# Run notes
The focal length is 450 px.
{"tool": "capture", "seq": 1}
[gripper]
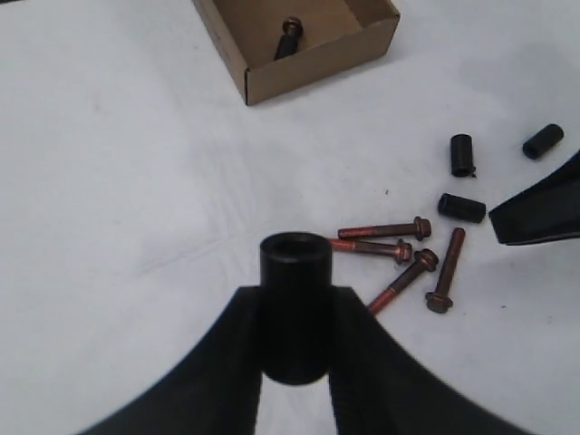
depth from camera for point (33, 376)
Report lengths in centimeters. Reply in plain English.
Estimated at 30.0 centimeters.
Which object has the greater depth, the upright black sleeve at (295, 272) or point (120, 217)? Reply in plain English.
Farther: point (120, 217)
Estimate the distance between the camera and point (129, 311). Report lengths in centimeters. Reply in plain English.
The depth is 32.0 centimeters.
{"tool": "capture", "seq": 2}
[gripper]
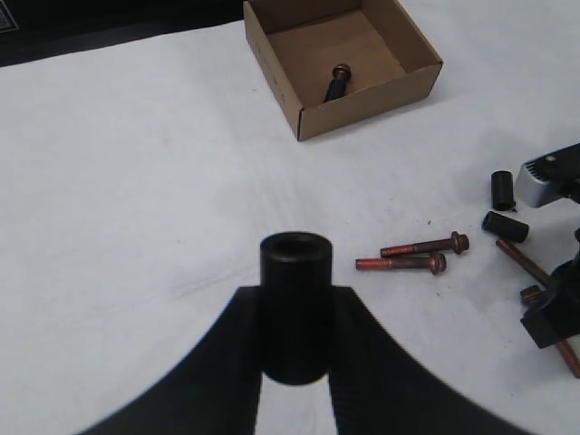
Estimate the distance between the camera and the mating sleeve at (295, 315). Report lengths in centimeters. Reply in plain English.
Maybe 10.5 centimeters.
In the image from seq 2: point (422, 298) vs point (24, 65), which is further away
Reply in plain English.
Looks like point (24, 65).
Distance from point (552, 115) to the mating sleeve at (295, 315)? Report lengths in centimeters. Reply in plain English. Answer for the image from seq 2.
It comes to 44.4 centimeters.
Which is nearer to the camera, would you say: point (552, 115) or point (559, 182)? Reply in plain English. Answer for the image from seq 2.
That would be point (559, 182).
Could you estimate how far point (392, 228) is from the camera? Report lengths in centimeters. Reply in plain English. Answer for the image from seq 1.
Its depth is about 35.0 centimeters.
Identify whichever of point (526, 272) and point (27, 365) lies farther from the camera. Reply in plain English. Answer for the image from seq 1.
point (526, 272)
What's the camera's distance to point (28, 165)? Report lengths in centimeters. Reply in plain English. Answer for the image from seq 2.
Somewhere near 40.7 centimeters.
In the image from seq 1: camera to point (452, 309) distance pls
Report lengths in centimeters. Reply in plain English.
The camera is 33.6 centimeters from point (452, 309).
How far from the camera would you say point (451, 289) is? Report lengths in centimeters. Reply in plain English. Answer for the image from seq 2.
36.4 centimeters.
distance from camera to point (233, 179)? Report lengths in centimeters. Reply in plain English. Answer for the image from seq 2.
40.7 centimeters.
